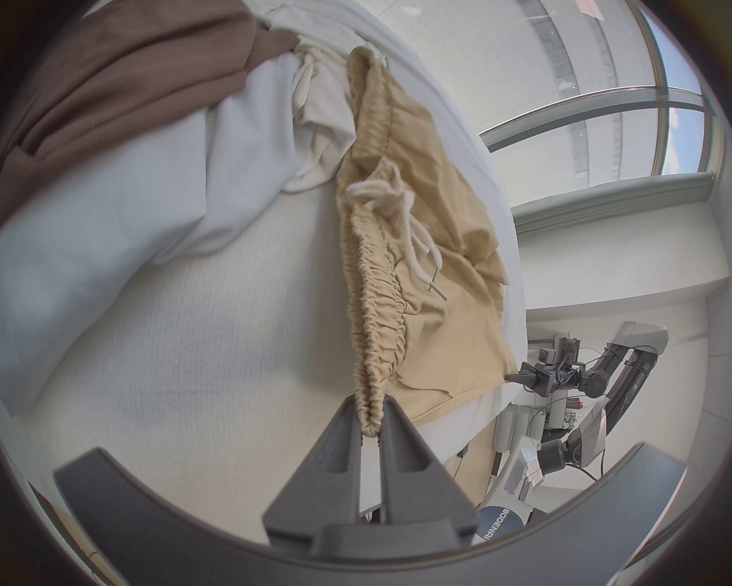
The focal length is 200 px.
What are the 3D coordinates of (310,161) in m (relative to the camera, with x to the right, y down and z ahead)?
(-0.044, -0.104, 0.136)

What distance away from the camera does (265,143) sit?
0.099 m

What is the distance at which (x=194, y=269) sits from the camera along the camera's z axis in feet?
0.289

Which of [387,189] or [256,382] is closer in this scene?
[256,382]

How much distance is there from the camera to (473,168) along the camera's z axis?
493 millimetres

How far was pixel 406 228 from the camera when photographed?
127 mm

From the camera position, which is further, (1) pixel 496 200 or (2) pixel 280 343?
(1) pixel 496 200

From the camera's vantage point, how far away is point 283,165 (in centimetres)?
11.5

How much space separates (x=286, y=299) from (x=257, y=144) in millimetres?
102

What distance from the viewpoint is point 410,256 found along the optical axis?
12.4 centimetres

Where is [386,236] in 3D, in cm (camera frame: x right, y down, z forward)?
(1.3, -3.6, 12.2)

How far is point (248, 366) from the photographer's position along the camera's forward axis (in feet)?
0.334

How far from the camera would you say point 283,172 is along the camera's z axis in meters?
0.117

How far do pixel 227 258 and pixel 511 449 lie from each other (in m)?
3.007

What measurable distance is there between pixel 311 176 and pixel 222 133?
0.074 m

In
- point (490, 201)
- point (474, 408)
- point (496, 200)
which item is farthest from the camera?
point (496, 200)

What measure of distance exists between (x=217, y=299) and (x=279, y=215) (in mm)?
70

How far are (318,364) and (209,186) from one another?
0.126 metres

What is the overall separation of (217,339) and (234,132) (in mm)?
120

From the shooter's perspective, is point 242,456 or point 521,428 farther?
point 521,428

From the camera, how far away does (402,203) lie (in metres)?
0.128

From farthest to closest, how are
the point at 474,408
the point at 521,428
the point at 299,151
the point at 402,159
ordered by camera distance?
the point at 521,428
the point at 474,408
the point at 402,159
the point at 299,151

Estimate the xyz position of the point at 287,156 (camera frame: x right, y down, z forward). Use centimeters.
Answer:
(-5.5, -9.5, 11.6)
